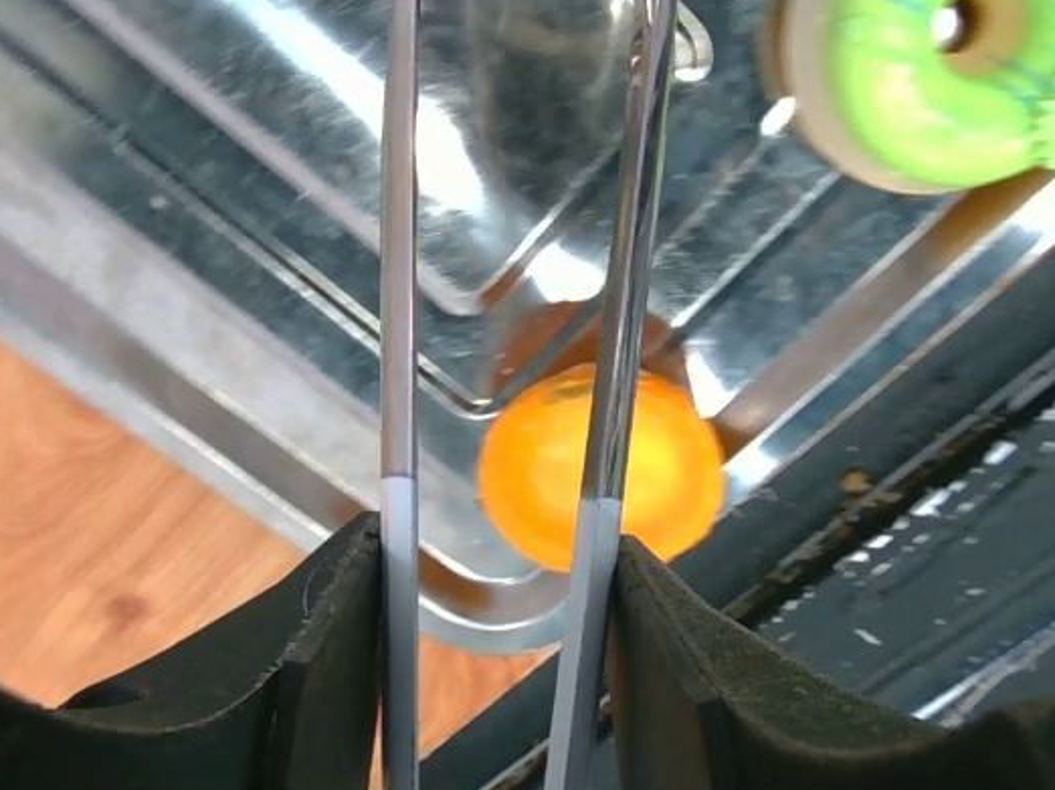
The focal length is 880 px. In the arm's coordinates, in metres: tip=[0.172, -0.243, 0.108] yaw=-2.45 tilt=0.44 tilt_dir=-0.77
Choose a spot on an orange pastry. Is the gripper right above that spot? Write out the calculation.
Orange pastry: pixel (667, 475)
Spot straight below the gripper: (521, 388)
Gap right in the picture: about 0.038 m
Gap up in the picture: about -0.023 m
Picture right, in the arm's axes = (cos(yaw), sin(yaw)) = (cos(-2.45), sin(-2.45)) = (-0.770, -0.638)
Picture up, in the arm's axes = (-sin(yaw), cos(yaw)) = (0.638, -0.770)
Move = gap right * picture right + gap up * picture up = 0.038 * (-0.770, -0.638) + (-0.023) * (0.638, -0.770) = (-0.044, -0.007) m
Goal = tip + move = (0.172, -0.243) + (-0.044, -0.007) = (0.128, -0.250) m
Distance to move = sqrt((-0.044)^2 + (-0.007)^2) = 0.045 m
Lined up (within 0.02 m)? 0.045 >= 0.02, so no
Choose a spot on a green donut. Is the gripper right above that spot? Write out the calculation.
Green donut: pixel (985, 35)
Spot straight below the gripper: (521, 388)
Gap right in the picture: about 0.093 m
Gap up in the picture: about 0.081 m
Picture right, in the arm's axes = (cos(yaw), sin(yaw)) = (cos(-2.45), sin(-2.45)) = (-0.770, -0.638)
Picture up, in the arm's axes = (-sin(yaw), cos(yaw)) = (0.638, -0.770)
Move = gap right * picture right + gap up * picture up = 0.093 * (-0.770, -0.638) + 0.081 * (0.638, -0.770) = (-0.020, -0.122) m
Goal = tip + move = (0.172, -0.243) + (-0.020, -0.122) = (0.152, -0.365) m
Distance to move = sqrt((-0.020)^2 + (-0.122)^2) = 0.124 m
Lined up (within 0.02 m)? 0.124 >= 0.02, so no
